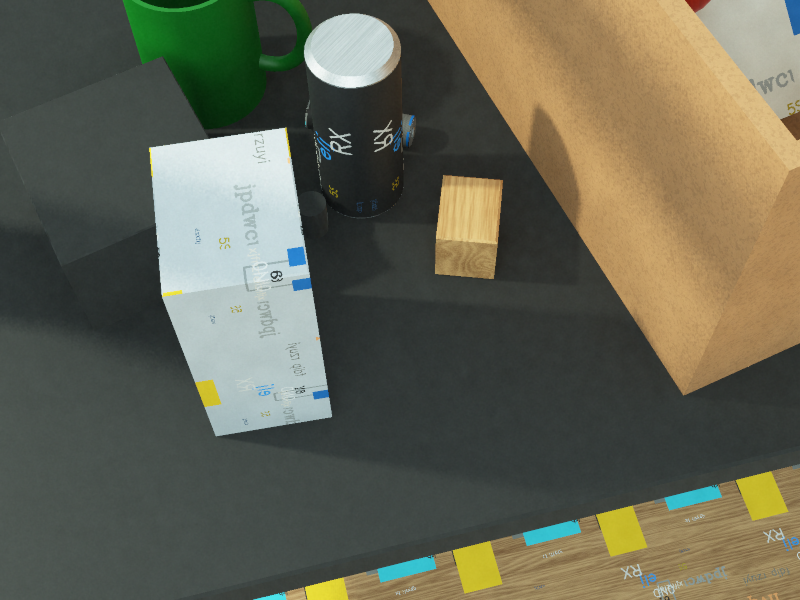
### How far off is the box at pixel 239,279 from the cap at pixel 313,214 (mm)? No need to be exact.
about 186 millimetres

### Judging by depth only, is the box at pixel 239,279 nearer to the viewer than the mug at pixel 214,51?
yep

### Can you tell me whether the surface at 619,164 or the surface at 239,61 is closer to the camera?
the surface at 619,164

